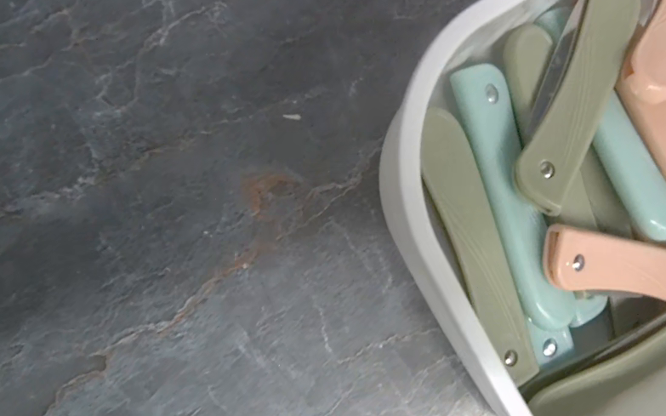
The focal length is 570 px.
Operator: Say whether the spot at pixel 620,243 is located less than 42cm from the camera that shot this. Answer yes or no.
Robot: yes
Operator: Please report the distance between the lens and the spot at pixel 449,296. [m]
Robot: 0.148m
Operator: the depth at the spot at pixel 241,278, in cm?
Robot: 20.3cm
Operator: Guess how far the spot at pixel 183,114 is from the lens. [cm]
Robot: 20.1cm
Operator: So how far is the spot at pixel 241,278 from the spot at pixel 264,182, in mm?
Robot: 31mm
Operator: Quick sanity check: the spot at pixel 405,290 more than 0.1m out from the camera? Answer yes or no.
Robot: yes
